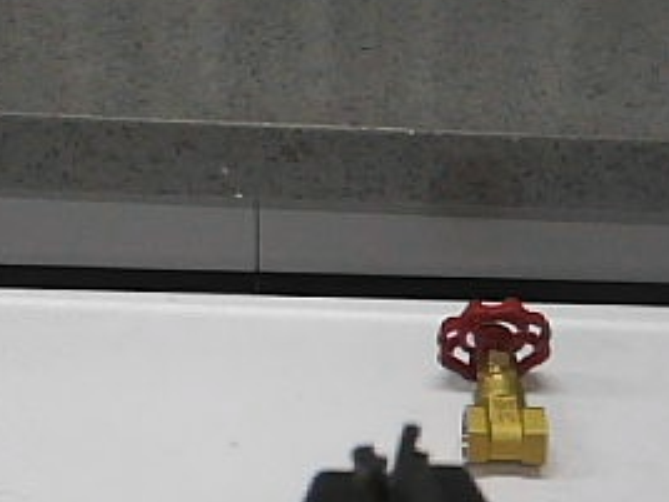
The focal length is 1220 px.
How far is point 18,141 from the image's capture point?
1.922 feet

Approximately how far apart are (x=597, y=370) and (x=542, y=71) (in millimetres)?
166

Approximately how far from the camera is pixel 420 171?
23.18 inches

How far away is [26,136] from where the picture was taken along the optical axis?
0.585 metres

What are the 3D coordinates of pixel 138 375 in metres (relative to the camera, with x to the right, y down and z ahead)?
(-0.091, 0.058, 0.571)

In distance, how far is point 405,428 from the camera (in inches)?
21.00

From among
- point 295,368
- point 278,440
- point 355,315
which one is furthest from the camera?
point 355,315

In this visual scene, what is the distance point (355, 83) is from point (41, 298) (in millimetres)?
193

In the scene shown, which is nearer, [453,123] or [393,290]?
[453,123]

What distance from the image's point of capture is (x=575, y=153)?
1.900ft

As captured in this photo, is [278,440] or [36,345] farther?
[36,345]

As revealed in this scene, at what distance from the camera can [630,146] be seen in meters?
0.576

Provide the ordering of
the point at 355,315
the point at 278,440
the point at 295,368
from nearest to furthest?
the point at 278,440, the point at 295,368, the point at 355,315

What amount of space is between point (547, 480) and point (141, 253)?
0.239m

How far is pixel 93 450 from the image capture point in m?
0.524

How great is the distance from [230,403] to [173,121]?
0.135m

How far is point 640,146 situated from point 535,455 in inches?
6.44

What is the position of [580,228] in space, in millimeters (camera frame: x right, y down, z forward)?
(122, -11, 604)

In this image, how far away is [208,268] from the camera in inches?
24.74

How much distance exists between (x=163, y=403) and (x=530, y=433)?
6.51 inches

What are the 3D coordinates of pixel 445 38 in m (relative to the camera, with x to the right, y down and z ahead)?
(0.062, -0.118, 0.681)

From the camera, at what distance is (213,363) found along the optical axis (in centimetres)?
57.9
